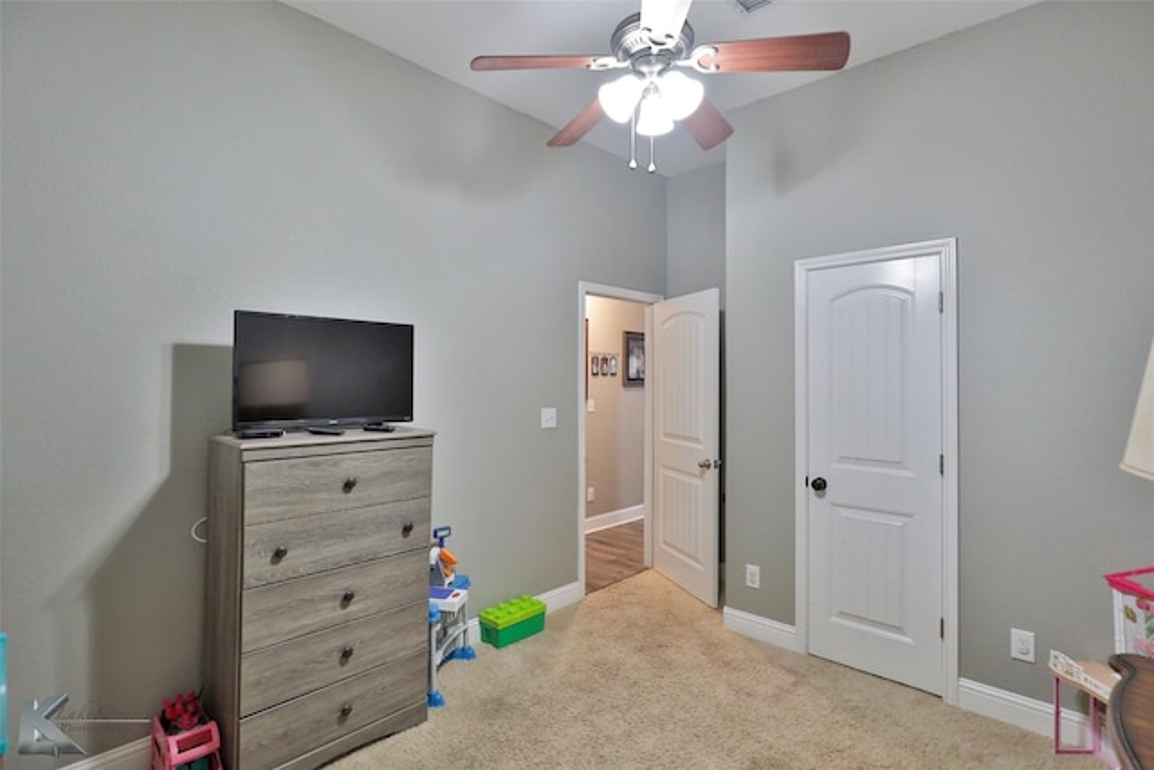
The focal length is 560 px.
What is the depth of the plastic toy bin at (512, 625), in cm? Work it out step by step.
Edges: (480, 634), (546, 607)
Real size ≈ 39.1 cm
Size in pixels = √((546 - 480)² + (634 - 607)²) = 71 px
Depth = focal length · real size / size in pixels = 560 · 39.1 / 71 = 308.4 cm
